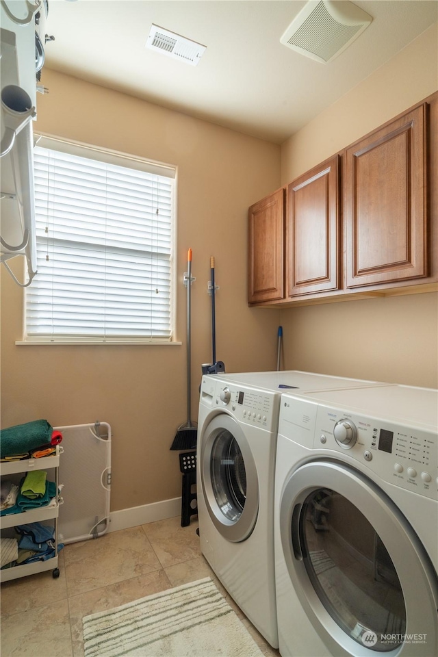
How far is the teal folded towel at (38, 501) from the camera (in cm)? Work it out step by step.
Endpoints: (14, 506), (56, 489)
Actual size ≈ 22.2 cm
Apparent size = √((56 − 14)² + (506 − 489)²) = 45 px
Focal length ≈ 340 px
Depth = focal length × actual size ÷ apparent size = 340 × 22.2 ÷ 45 = 167.7 cm
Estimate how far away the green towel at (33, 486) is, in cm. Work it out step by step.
Endpoints: (33, 471), (33, 499)
Actual size ≈ 14.1 cm
Apparent size = 499 − 471 = 28 px
Depth = focal length × actual size ÷ apparent size = 340 × 14.1 ÷ 28 = 171.2 cm
